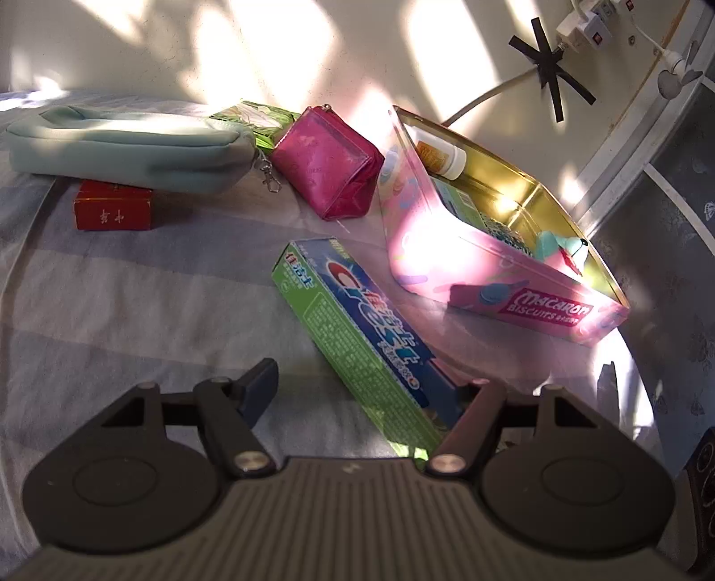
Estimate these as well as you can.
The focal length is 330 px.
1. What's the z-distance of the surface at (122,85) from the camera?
Depth: 0.311 meters.
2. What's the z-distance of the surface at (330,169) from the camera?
Depth: 0.260 meters.
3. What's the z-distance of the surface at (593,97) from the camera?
Depth: 0.420 meters.
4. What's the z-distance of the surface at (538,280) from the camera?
Depth: 0.246 meters.
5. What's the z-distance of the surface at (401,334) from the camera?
Depth: 0.167 meters.
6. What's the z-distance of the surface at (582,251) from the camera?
Depth: 0.339 meters.
